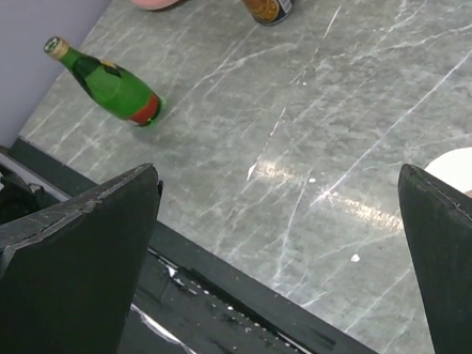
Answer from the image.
**Question:** Which half of the picture (left or right) would you mask so that the green bottle at column 111, row 87 disappears?
**Answer:** left

**Question:** If the image were mirrored left to right before planning, on which side, left or right, would the green bottle at column 111, row 87 appear?
**Answer:** right

